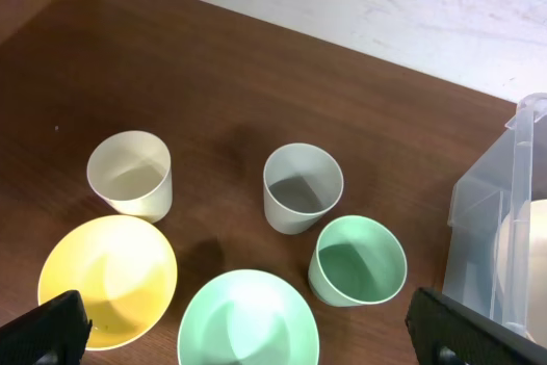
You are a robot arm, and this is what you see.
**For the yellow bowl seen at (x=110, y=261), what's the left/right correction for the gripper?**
Left: 14.7 cm

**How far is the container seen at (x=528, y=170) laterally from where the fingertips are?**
Right: 21.7 cm

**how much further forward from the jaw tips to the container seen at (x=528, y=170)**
17.0 cm

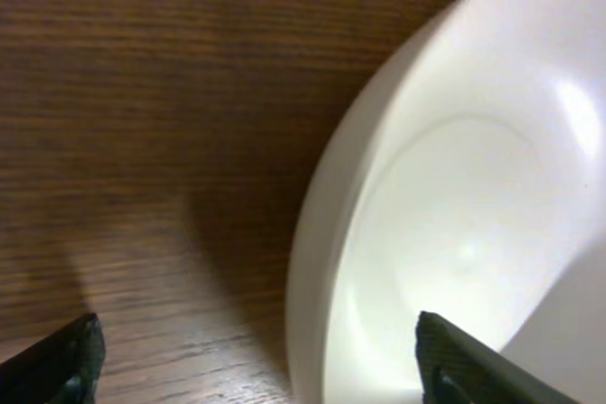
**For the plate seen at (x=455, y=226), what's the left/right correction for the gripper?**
Right: 8.4 cm

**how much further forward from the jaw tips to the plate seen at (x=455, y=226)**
6.1 cm

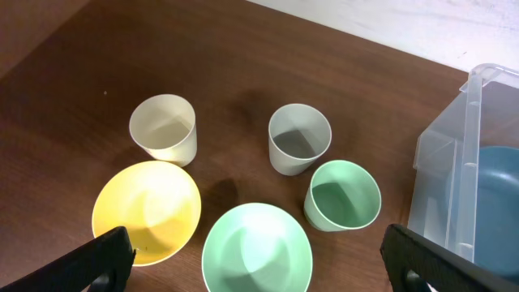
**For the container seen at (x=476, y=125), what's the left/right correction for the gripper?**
Right: 21.4 cm

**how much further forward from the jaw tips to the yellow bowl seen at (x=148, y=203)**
20.8 cm

